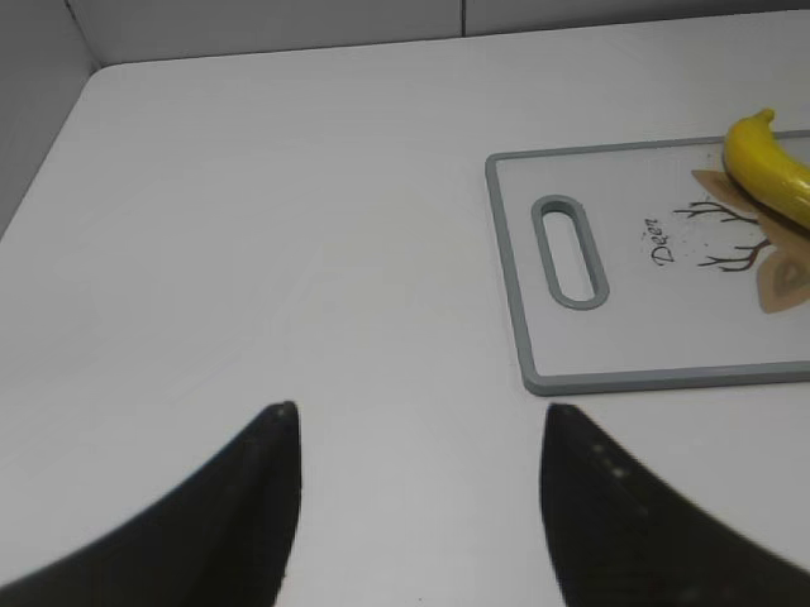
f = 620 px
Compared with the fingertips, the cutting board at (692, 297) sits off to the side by 18.4cm right.
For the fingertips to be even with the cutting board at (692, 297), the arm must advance 28.5cm.
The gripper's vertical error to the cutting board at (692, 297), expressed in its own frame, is 8.1cm down.
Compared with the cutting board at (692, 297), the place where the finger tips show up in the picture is lower.
